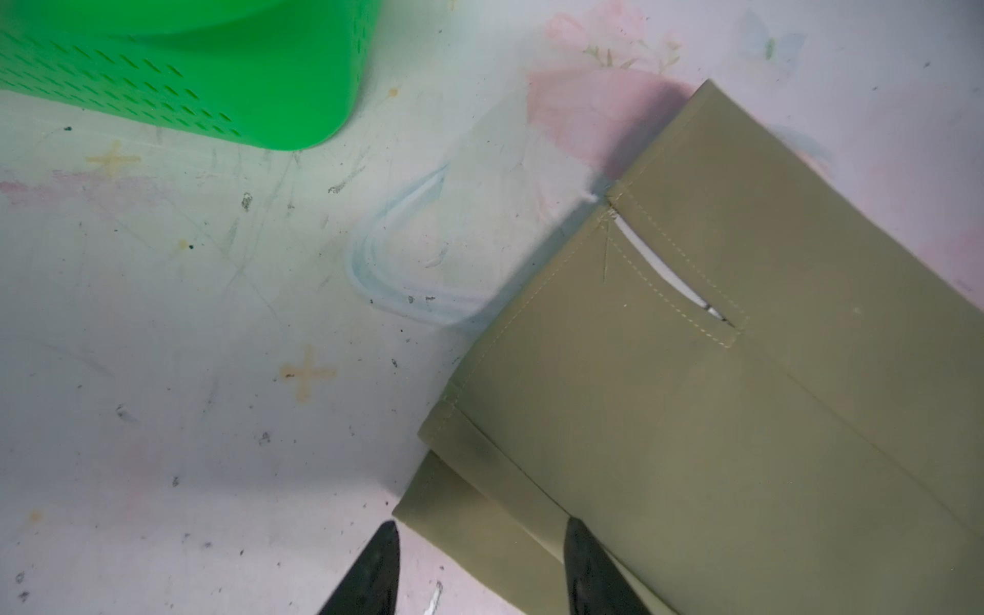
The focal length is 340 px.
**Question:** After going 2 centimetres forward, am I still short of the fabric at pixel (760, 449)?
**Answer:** Yes

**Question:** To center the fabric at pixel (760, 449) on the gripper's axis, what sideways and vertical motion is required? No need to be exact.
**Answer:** Right: 13 centimetres, then down: 3 centimetres

